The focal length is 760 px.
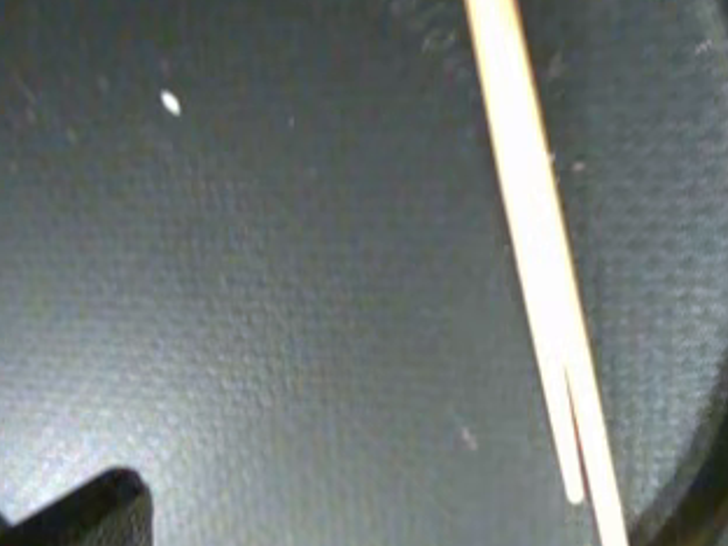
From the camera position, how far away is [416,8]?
0.650ft

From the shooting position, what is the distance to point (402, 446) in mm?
237

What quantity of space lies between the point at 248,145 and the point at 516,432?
11.6cm

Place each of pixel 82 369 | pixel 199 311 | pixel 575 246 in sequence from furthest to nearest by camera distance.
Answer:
pixel 82 369
pixel 199 311
pixel 575 246

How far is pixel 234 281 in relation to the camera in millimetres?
245

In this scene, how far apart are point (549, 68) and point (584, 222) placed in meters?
0.041

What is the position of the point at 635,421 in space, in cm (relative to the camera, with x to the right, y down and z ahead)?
(7.5, 4.1, 20.5)

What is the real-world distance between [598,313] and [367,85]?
8.9 cm

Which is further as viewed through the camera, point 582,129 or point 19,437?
point 19,437

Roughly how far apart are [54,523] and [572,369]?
152 millimetres

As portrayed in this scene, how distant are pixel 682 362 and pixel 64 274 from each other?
0.203m

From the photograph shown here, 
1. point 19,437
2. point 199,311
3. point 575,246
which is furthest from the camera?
point 19,437

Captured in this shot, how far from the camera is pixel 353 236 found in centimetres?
22.5

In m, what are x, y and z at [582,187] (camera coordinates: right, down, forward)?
(0.058, -0.022, 0.194)

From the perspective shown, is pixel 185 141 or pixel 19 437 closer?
pixel 185 141

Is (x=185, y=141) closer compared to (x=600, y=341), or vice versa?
(x=600, y=341)

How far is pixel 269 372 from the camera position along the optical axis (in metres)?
0.249

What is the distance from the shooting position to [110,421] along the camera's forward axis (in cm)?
28.3

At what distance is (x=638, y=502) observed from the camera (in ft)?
0.692

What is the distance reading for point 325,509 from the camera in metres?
0.256

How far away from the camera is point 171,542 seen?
28.7 centimetres

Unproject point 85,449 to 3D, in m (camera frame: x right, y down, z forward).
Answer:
(-0.100, 0.064, 0.291)

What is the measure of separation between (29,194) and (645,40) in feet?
0.673
